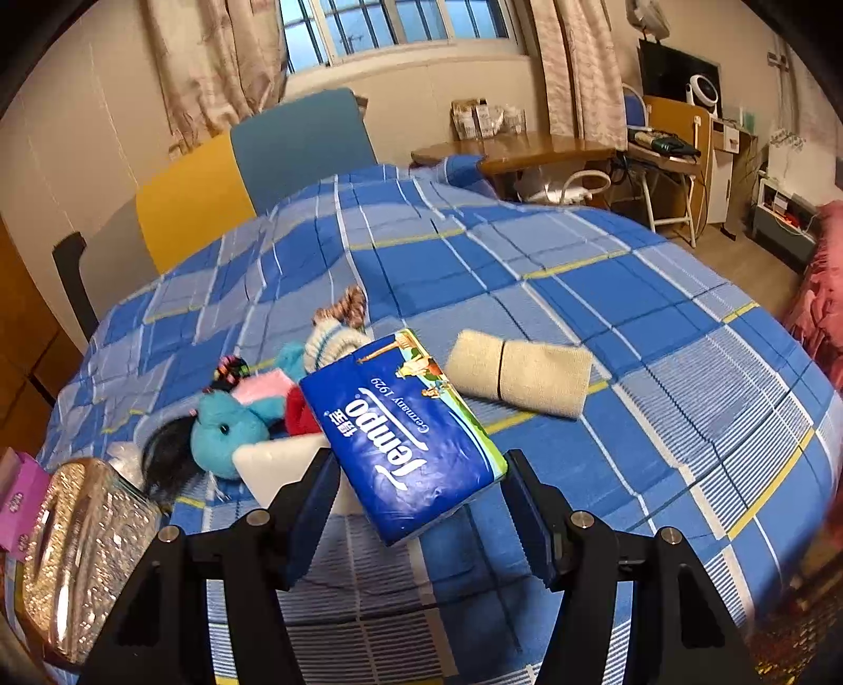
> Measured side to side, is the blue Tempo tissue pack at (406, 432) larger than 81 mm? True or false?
false
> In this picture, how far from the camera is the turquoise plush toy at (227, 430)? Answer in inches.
around 8.3 in
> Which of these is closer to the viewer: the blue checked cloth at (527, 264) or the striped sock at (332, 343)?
the striped sock
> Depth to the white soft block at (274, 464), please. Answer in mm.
around 183 mm
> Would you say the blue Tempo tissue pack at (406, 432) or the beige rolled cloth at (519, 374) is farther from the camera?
the beige rolled cloth
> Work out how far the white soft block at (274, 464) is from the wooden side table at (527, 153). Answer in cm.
around 89.5 cm
